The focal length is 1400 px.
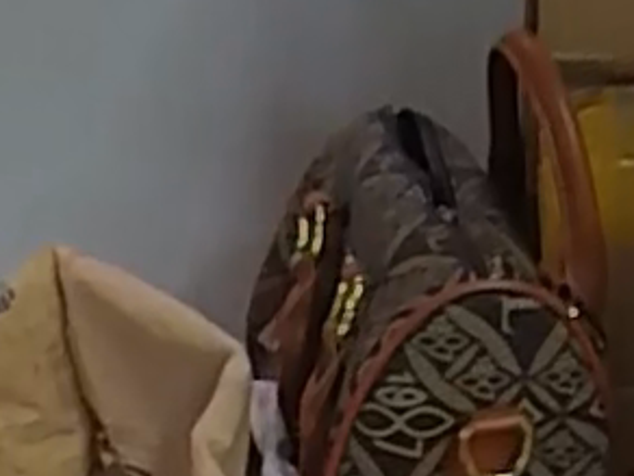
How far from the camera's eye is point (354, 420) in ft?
1.670

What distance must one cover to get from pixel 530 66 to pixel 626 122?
0.160 ft

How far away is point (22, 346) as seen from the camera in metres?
0.697

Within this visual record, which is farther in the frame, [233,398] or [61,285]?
[61,285]

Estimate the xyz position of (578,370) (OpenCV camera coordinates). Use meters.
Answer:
(0.096, 0.049, 0.507)

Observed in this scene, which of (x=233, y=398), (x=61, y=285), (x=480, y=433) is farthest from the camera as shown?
(x=61, y=285)

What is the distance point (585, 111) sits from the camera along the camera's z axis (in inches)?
23.22

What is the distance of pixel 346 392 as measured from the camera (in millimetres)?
513

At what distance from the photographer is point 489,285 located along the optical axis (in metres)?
0.498

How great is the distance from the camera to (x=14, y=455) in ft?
2.348

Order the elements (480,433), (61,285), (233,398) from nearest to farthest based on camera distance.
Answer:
(480,433)
(233,398)
(61,285)

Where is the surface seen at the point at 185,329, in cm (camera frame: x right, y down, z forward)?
(-5.7, 4.0, 61.1)

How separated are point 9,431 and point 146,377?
3.76 inches

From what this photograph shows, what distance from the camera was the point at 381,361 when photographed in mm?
502

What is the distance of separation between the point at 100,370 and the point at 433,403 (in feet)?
0.771

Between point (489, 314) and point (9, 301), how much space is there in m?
0.280

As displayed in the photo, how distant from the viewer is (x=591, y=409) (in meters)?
0.511

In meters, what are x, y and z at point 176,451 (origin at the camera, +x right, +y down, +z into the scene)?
(-0.066, 0.101, 0.663)

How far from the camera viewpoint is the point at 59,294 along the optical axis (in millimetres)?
689

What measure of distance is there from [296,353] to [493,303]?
19.2cm

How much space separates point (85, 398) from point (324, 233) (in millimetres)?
149
